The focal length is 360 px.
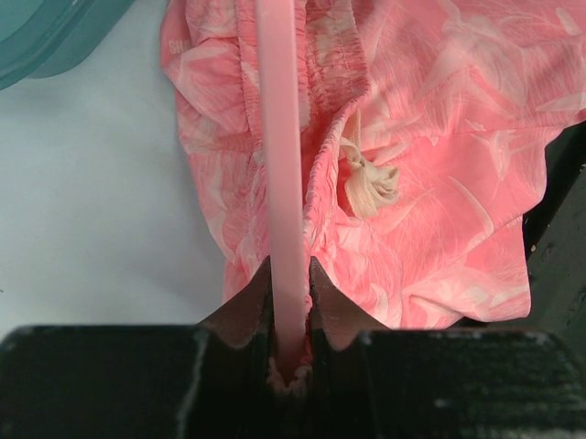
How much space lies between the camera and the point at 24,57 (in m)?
0.170

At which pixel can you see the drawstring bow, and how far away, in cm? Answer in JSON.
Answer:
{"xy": [371, 178], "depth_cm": 22.5}

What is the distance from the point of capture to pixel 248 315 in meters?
0.085

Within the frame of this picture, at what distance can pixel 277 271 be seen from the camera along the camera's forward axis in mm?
85

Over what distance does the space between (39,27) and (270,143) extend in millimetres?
165

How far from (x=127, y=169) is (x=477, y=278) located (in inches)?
10.68

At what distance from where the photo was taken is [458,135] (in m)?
0.245

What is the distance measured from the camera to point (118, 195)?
0.255m

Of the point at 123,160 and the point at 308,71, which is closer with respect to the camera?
the point at 308,71

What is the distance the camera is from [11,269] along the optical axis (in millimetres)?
253

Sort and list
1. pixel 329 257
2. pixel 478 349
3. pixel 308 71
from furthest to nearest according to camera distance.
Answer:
pixel 308 71 → pixel 329 257 → pixel 478 349

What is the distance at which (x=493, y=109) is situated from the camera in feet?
0.784

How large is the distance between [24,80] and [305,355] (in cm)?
27.6

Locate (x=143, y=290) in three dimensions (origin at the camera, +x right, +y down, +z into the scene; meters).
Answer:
(-0.113, 0.055, 0.262)

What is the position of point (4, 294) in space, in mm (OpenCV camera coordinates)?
(-211, 57, 254)

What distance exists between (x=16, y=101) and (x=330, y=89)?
216 mm

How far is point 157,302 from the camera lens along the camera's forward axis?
26.4 cm

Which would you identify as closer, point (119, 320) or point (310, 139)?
point (310, 139)
